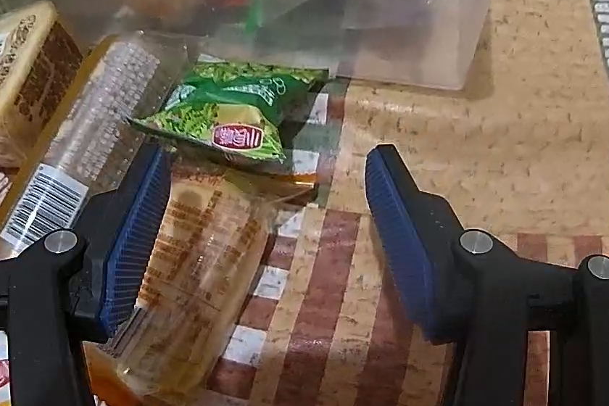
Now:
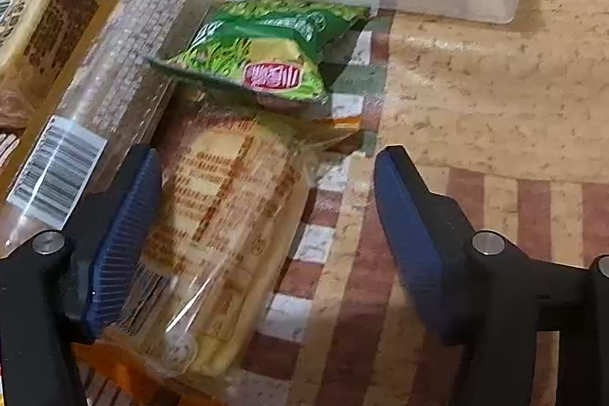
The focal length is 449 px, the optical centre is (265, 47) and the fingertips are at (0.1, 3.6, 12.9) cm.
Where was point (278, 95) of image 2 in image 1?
[243, 154]
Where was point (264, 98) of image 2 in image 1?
[231, 156]
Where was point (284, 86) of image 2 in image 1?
[248, 146]
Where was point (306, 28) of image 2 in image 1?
[268, 93]
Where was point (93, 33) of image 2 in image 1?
[76, 89]
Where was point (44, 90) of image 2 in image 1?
[33, 137]
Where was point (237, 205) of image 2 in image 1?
[206, 251]
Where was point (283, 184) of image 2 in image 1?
[246, 234]
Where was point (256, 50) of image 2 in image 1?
[223, 114]
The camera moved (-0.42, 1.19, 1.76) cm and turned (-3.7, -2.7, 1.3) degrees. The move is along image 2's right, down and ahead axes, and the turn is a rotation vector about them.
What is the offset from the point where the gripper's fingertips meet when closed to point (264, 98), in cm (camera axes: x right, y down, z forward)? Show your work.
Same point in image 1: (231, 156)
Lens distortion: too large to triangulate
Estimated depth: about 12.0 cm
Right of the camera = (x - centre x) * depth / focal length = (264 - 265) * 12.0 / 449 = 0.0 cm
Down from the camera = (y - centre y) * depth / focal length = (98 - 47) * 12.0 / 449 = 1.4 cm
From the fingertips = (right, down, depth) - fingertips = (0.0, 1.4, 12.0) - (0.1, 3.6, 12.9) = (-0.1, -2.2, -0.9) cm
Between the fingers? no
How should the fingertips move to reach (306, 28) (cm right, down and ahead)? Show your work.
Same point in image 1: (268, 93)
Lens distortion: small
Without the rotation = (268, 93) rotated by (3.7, 2.7, -1.3) degrees = (290, 64)
Shift in y = 64 - 28 = 36 px
Pixels from centre = 64 - 47 = 17 px
Depth = (focal length * move down - pixels from centre * move ahead) / shift = (449 * 1.19 - 17 * 1.76) / 36 = (534.31 - 29.92) / 36 = 504.39 / 36 = 14.0 cm
Right of the camera = (x - centre x) * depth / focal length = (306 - 265) * 14.0 / 449 = 1.3 cm
Down from the camera = (y - centre y) * depth / focal length = (28 - 47) * 14.0 / 449 = -0.6 cm
From the fingertips = (right, down, depth) - fingertips = (1.3, -0.6, 14.0) - (0.1, 3.6, 12.9) = (1.2, -4.2, 1.1) cm
Between the fingers? no
